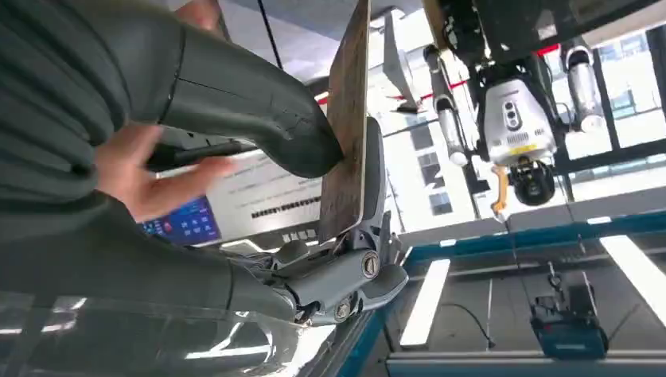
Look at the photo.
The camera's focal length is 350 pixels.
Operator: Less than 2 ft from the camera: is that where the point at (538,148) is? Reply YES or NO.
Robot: NO
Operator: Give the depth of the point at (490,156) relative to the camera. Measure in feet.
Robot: Roughly 4.8 ft
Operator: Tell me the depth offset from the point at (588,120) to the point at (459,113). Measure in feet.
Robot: Roughly 1.1 ft
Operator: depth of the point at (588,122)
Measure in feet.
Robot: Roughly 4.3 ft
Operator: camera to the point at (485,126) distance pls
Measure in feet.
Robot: Roughly 4.9 ft
